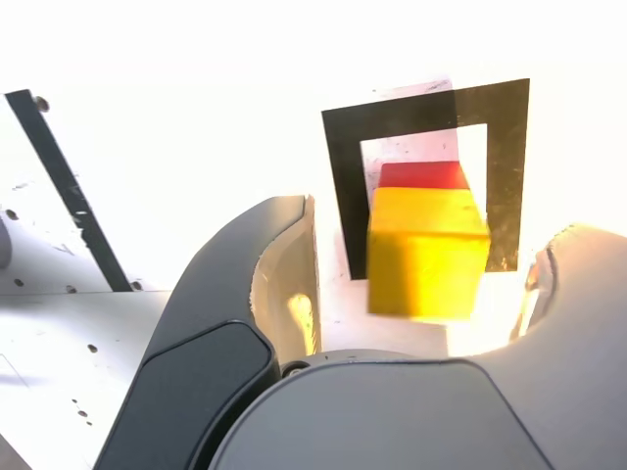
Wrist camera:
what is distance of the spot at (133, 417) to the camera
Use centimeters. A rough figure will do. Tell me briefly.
Around 6cm.
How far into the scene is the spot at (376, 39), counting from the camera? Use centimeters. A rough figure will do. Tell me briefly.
18cm from the camera.
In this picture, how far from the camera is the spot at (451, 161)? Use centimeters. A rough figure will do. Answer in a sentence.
It's 20cm away.
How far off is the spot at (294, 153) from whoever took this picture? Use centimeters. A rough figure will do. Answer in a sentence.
It's about 21cm away.
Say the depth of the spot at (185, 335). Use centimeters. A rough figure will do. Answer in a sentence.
It's roughly 7cm from the lens.
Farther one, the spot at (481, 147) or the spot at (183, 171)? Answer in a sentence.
The spot at (183, 171) is deeper.
